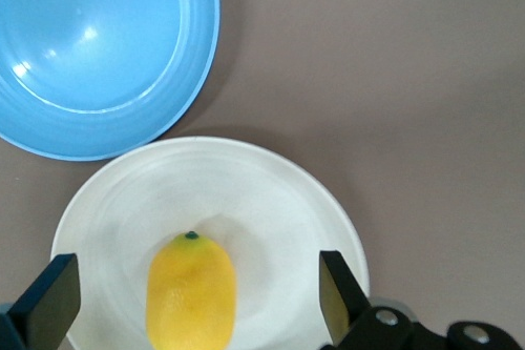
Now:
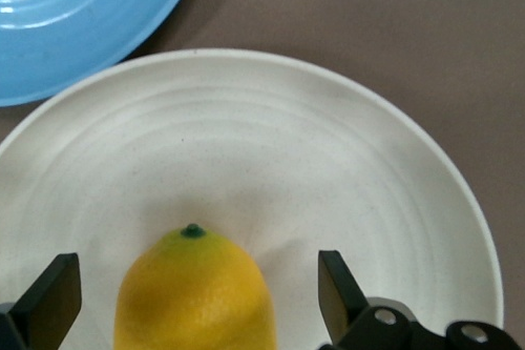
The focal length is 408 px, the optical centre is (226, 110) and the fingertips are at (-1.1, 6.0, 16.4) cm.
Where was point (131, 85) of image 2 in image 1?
[159, 150]
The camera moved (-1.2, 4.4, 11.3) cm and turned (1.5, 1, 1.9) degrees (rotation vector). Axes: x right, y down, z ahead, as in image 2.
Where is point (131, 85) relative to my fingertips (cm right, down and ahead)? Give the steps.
Match in image 1: (159, 150)
Lens distortion: small
Without the rotation = (159, 150) rotated by (-1.5, -1, -1.9) degrees = (153, 163)
Parallax in y = 163 - 85 = 78 px
Pixels from centre = 163 - 110 = 53 px
Depth = (focal length * move down - pixels from centre * move ahead) / parallax = (408 * 4.4 - 53 * 11.3) / 78 = (1795.2 - 598.9) / 78 = 1196.3 / 78 = 15.3 cm
Right of the camera = (x - centre x) * depth / focal length = (131 - 226) * 15.3 / 408 = -3.6 cm
Down from the camera = (y - centre y) * depth / focal length = (85 - 110) * 15.3 / 408 = -0.9 cm
Offset = (right, down, depth) - fingertips = (-3.6, -0.9, 15.3) - (-1.1, 6.0, 16.4) = (-2.5, -6.9, -1.1) cm
Between the fingers? no
